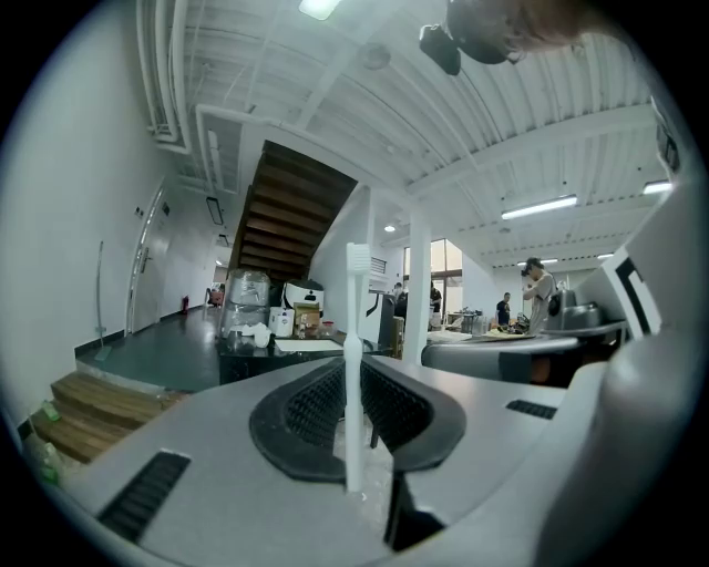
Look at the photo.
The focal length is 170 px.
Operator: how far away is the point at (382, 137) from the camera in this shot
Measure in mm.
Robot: 1482 millimetres
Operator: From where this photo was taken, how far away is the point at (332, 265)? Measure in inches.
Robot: 97.1 inches
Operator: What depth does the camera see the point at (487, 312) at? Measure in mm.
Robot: 5194 millimetres
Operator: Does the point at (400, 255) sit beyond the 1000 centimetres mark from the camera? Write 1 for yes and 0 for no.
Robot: 0
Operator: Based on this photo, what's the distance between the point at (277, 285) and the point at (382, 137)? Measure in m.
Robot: 2.690 metres
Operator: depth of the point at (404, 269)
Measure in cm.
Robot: 534.4 centimetres
